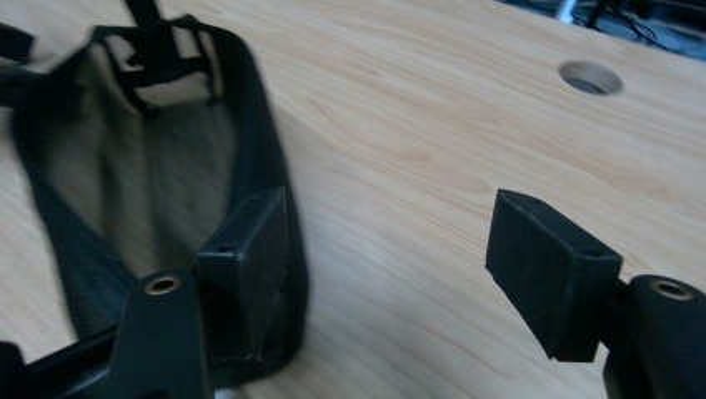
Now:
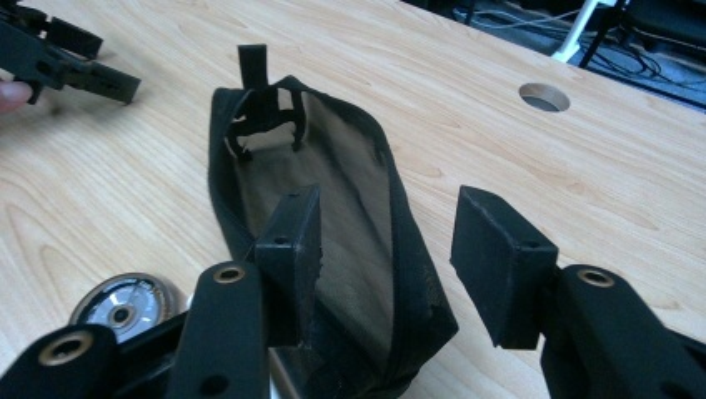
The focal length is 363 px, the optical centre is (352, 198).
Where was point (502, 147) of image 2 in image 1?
[554, 145]
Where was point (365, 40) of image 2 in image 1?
[366, 21]
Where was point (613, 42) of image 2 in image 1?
[606, 11]
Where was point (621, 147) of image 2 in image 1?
[700, 134]
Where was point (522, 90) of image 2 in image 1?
[561, 71]
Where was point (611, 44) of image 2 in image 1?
[605, 13]
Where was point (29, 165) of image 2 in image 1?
out of view
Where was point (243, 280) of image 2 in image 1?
on the gripper
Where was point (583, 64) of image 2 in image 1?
hidden
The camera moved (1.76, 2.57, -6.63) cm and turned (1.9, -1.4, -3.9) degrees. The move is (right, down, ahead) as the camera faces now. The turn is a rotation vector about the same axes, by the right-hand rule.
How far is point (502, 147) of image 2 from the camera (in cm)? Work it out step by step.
Match in image 1: (554, 145)
Lens distortion: small
Corrected for the turn = (554, 145) rotated by (-1.9, 1.4, 3.9) degrees = (568, 171)
Disparity in x = 568 − 502 = 66 px
Pixels from centre = 568 − 352 = 216 px
Depth = (focal length × move right − pixels from centre × move ahead) / disparity = (363 × 1.76 − 216 × (-6.63)) / 66 = (638.88 − (-1432.08)) / 66 = 2070.96 / 66 = 31.4 cm
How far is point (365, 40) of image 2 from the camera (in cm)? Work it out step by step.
Match in image 1: (366, 21)
Lens distortion: small
Corrected for the turn = (366, 21) rotated by (-1.9, 1.4, 3.9) degrees = (386, 37)
Disparity in x = 386 − 365 = 21 px
Pixels from centre = 386 − 352 = 34 px
Depth = (focal length × move right − pixels from centre × move ahead) / disparity = (363 × 1.76 − 34 × (-6.63)) / 21 = (638.88 − (-225.42)) / 21 = 864.3 / 21 = 41.2 cm
